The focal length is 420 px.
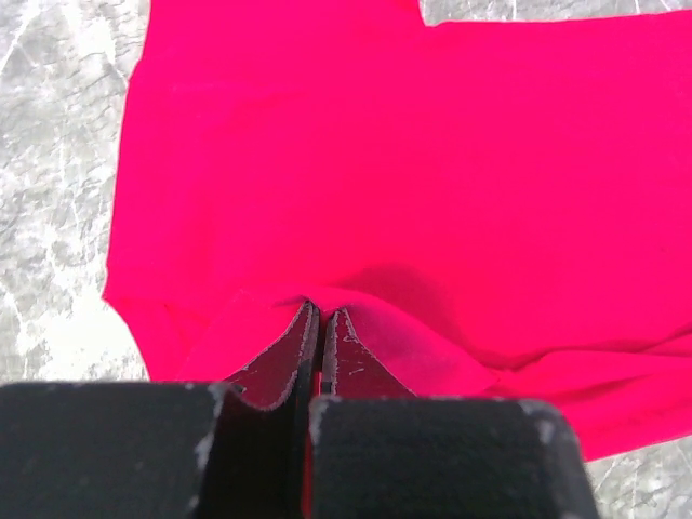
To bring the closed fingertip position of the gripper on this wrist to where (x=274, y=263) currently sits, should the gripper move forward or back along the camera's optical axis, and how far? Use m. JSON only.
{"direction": "forward", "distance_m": 0.139}

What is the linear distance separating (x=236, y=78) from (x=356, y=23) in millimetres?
97

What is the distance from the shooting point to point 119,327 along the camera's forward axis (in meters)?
0.274

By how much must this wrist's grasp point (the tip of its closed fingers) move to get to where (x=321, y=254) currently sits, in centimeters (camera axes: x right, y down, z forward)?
(-1.0, -2.3, 14.4)

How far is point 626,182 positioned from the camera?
1.096 feet

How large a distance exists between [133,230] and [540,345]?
0.296m

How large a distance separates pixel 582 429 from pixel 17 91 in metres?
0.454

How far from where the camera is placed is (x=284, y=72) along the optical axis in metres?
0.298

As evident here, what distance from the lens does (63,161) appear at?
0.905 feet

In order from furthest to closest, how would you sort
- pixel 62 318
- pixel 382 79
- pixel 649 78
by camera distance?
pixel 649 78 > pixel 382 79 > pixel 62 318

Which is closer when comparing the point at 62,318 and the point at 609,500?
the point at 62,318

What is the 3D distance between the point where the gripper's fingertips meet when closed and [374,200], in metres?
0.166

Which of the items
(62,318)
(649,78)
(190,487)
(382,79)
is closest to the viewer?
(190,487)

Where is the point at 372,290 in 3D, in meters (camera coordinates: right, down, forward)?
(0.020, 0.020, 0.297)

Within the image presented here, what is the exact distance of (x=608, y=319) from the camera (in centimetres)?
32.2

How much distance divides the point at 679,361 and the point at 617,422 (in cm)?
6.7

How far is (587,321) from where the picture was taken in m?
0.319

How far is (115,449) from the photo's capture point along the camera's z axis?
0.101ft

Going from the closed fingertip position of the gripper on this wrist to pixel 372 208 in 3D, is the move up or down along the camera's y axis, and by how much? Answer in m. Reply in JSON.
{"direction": "up", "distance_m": 0.056}

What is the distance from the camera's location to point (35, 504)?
29 mm

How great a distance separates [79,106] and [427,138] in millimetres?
240

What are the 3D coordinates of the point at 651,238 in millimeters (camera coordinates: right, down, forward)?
(245, -19, 335)

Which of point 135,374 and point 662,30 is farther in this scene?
point 662,30

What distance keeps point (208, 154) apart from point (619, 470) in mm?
382

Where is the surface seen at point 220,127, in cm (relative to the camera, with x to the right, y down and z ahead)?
(-8.5, -9.3, 28.9)

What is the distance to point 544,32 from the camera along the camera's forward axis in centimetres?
33.2
